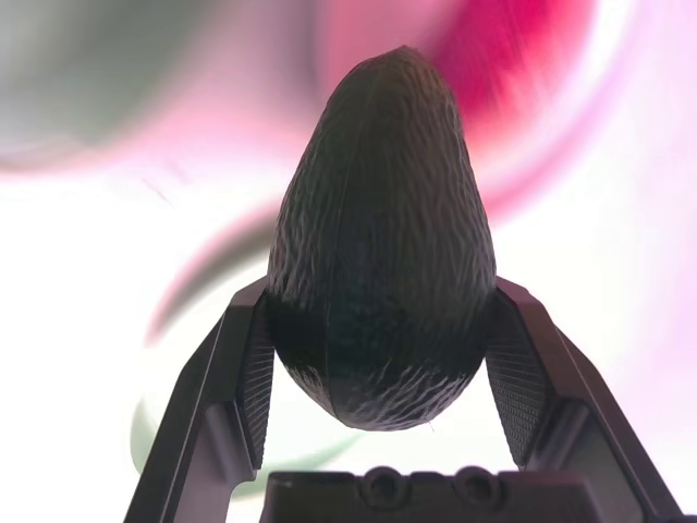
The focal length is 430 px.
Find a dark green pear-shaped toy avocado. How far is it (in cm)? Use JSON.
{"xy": [383, 264], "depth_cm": 10.1}
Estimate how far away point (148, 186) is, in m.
0.175
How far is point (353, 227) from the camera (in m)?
0.101
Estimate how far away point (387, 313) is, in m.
0.104
